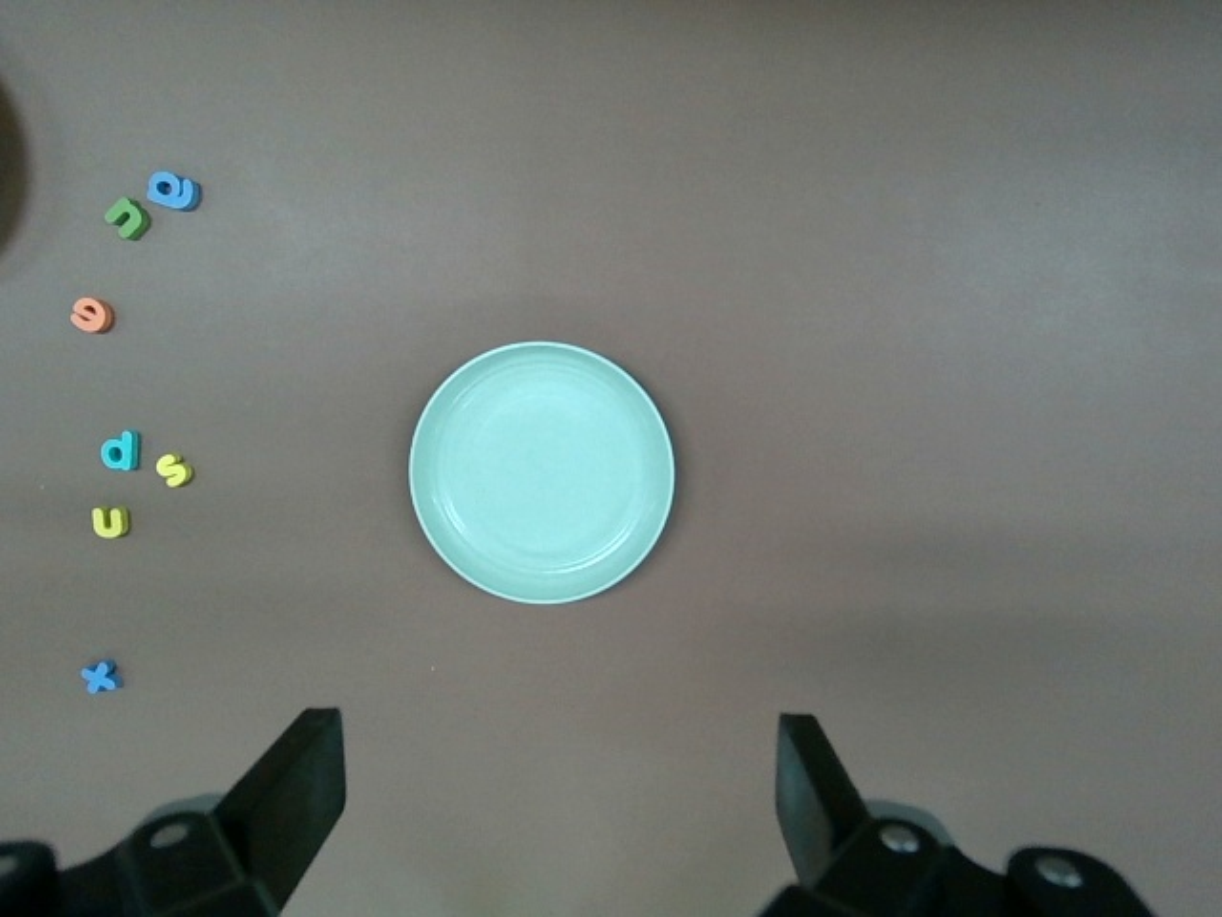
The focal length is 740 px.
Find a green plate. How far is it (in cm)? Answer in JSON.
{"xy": [541, 472], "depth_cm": 57.3}
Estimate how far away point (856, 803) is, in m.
0.114
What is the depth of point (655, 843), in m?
0.623
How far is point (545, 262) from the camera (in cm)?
55.3
